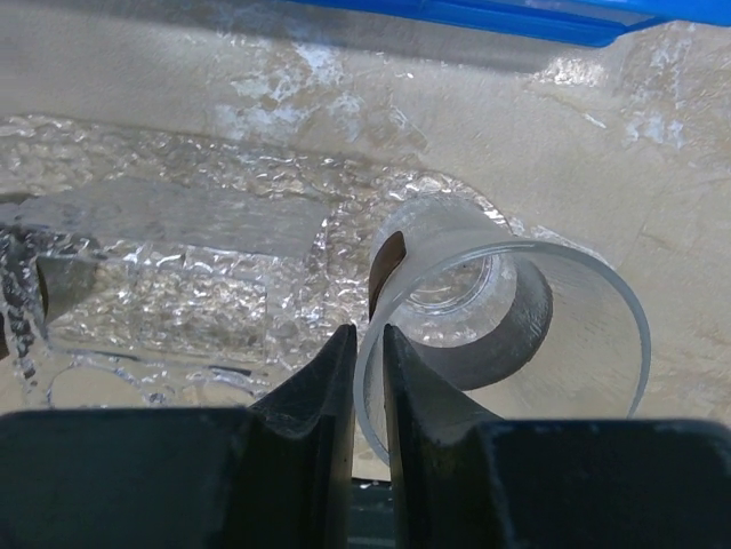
lens-to-pixel (2, 355) distance = 7 inches.
estimated depth of pixel (326, 92) = 8 inches.
distant one of pixel (259, 347), pixel (369, 22) = Pixel (369, 22).
pixel (289, 135) z-depth = 8 inches.
depth to pixel (516, 161) = 8 inches.
pixel (407, 21) depth = 8 inches.
